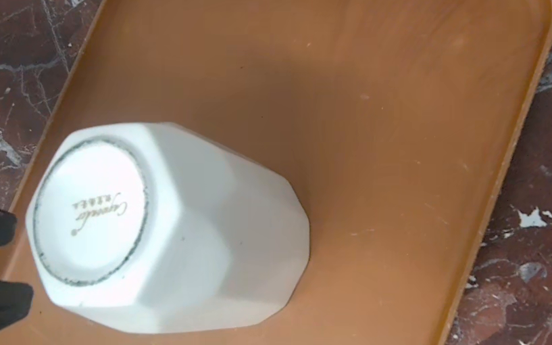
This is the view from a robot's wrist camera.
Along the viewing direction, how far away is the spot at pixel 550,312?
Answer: approx. 0.197 metres
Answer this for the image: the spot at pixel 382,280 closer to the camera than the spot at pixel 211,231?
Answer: nope
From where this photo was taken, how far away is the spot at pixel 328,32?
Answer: approx. 0.265 metres
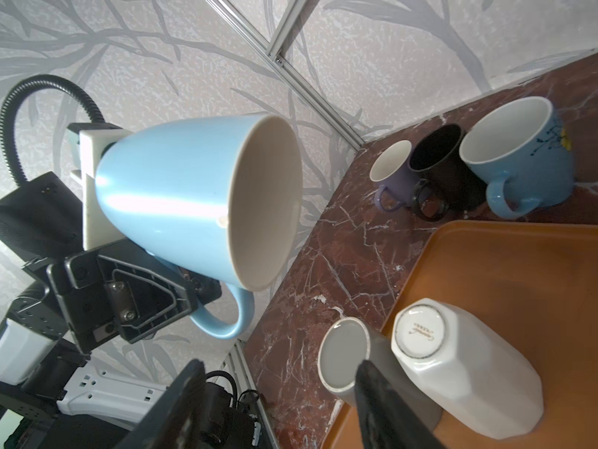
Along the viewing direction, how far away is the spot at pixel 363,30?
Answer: approx. 0.583 metres
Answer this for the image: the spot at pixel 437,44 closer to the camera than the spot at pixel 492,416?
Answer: nope
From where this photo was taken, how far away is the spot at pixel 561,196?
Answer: approx. 0.313 metres
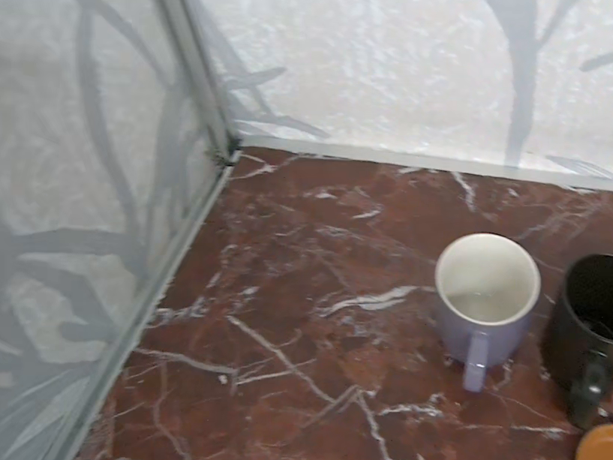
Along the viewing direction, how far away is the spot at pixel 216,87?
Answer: approx. 0.682 metres
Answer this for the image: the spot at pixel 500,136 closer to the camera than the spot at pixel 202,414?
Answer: nope
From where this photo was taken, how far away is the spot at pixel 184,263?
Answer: approx. 0.588 metres
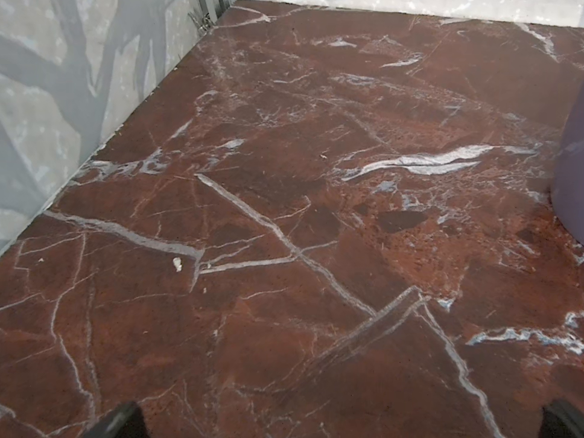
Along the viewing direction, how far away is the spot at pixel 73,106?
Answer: approx. 0.347 metres
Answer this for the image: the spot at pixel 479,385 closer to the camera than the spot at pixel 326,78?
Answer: yep
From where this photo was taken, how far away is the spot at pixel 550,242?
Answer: approx. 0.200 metres
